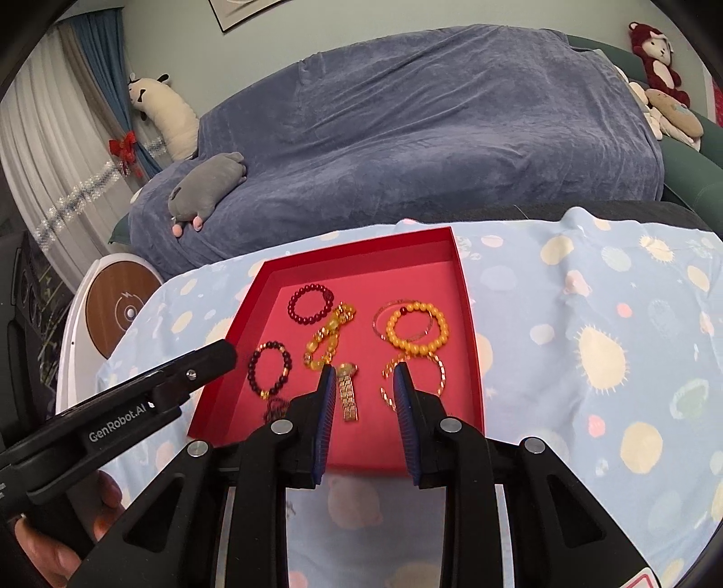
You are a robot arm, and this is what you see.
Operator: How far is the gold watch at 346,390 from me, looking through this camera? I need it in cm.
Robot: 23.5 centimeters
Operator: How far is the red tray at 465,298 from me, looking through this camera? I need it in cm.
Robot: 22.4 centimeters
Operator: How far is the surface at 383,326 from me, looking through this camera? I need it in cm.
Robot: 28.4 centimeters
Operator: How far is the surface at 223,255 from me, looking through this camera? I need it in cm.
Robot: 96.1 centimeters
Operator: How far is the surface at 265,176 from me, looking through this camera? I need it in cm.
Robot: 109.0 centimeters
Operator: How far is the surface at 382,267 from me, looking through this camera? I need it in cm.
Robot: 33.9 centimeters
